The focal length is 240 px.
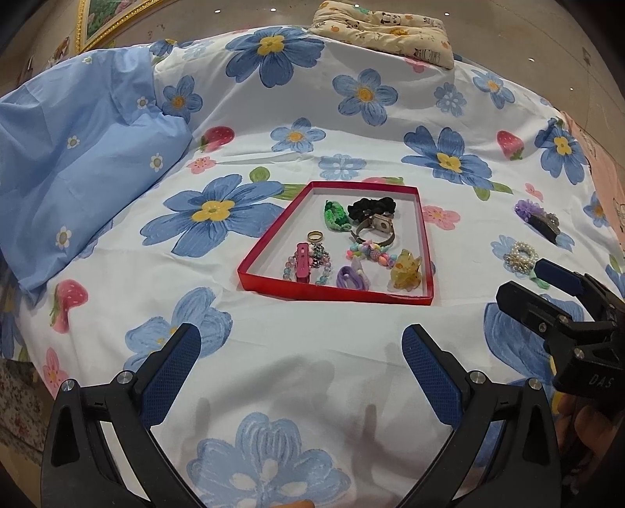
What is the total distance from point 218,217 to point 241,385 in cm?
32.4

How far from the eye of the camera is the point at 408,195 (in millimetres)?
416

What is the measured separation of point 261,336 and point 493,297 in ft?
0.85

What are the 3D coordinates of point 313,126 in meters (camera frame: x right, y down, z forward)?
(0.034, -0.356, 0.592)

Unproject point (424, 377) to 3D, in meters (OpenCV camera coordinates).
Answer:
(0.051, 0.050, 0.081)

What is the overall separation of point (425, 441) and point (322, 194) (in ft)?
1.41

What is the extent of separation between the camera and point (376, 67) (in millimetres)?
483

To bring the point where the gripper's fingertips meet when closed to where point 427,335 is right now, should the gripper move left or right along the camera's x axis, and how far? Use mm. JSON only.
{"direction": "right", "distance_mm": 57}

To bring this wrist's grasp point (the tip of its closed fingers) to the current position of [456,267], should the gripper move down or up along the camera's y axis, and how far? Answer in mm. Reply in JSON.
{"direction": "up", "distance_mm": 22}

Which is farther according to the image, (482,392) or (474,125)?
(474,125)

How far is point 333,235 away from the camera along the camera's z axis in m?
0.35

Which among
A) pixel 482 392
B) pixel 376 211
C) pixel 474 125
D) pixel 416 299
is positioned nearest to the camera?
pixel 482 392

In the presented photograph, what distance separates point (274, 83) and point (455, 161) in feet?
1.77

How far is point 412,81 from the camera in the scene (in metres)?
0.49

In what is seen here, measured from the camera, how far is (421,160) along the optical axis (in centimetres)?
53.9

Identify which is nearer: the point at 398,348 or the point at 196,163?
the point at 398,348

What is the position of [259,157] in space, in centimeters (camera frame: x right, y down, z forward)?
(-10.5, -25.1, 56.8)

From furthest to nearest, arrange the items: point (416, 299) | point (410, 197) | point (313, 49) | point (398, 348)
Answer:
point (313, 49) > point (410, 197) > point (416, 299) > point (398, 348)

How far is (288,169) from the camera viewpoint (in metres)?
0.54

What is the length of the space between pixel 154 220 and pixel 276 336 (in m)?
0.38

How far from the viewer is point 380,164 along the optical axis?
51.6 centimetres

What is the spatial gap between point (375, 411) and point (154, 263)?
0.33 meters

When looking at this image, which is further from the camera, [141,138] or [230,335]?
[141,138]

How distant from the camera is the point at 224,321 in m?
0.18

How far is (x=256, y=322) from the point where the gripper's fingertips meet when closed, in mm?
61

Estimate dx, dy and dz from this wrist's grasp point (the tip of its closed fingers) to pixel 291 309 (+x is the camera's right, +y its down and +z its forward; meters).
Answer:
(-0.008, 0.008, 0.062)

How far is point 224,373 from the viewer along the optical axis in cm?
15.1
